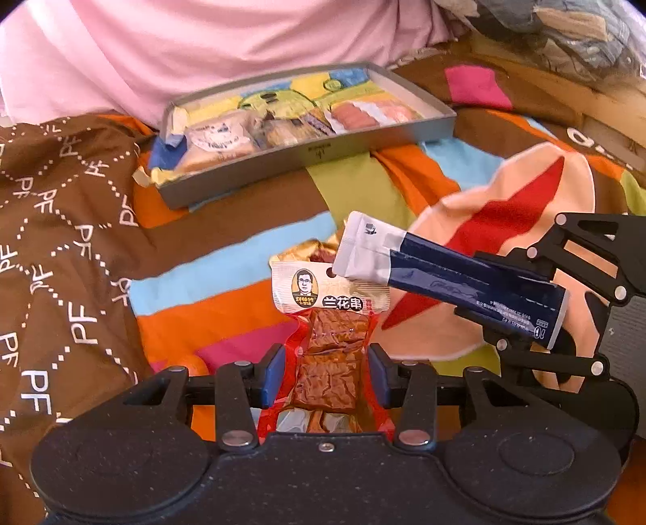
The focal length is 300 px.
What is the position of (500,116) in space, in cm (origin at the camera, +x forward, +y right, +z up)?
(30.8, 23.1, 21.4)

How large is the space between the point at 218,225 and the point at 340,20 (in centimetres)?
45.6

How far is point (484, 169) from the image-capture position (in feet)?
0.999

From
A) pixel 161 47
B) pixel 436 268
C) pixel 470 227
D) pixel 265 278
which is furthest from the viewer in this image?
pixel 161 47

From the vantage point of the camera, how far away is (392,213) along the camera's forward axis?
0.281 metres

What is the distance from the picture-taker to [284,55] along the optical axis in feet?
1.334

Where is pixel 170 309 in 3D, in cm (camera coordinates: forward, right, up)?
(22.2, -12.6, -2.5)

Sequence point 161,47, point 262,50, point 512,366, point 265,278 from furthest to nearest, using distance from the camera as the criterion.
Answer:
point 262,50 > point 161,47 > point 265,278 > point 512,366

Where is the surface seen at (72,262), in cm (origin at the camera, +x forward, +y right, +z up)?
(19.4, -22.2, 1.4)

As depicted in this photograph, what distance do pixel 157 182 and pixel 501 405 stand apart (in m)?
0.314

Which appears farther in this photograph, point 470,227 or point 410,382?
point 470,227

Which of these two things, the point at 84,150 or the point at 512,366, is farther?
the point at 84,150

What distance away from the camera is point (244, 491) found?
0.043m

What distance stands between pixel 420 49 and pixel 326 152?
1.289ft

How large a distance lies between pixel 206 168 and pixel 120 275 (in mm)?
130

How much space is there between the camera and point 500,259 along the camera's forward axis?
16.9 centimetres

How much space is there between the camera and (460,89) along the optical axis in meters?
0.326

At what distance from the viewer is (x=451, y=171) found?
0.999ft

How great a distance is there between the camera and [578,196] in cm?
22.5

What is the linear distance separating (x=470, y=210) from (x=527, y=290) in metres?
0.141

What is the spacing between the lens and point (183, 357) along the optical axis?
19.2 centimetres

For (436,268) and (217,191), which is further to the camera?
(217,191)

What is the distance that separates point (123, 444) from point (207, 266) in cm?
21.3
